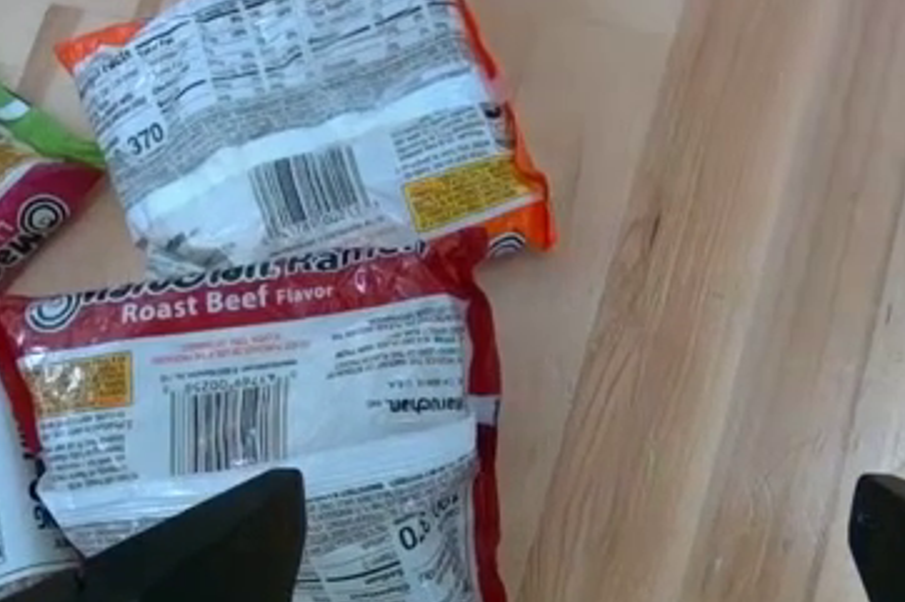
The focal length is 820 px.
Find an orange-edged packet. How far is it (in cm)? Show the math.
Position in the image: (301, 116)
Endpoints: (126, 208), (494, 64)
Apparent size = √((494 − 126)² + (208 − 64)²) = 395 px
Physical size ≈ 11.7 cm
Depth = focal length × physical size ÷ apparent size = 820 × 11.7 ÷ 395 = 24.3 cm
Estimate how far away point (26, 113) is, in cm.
27.1
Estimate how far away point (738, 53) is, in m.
0.25
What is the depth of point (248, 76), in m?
0.23
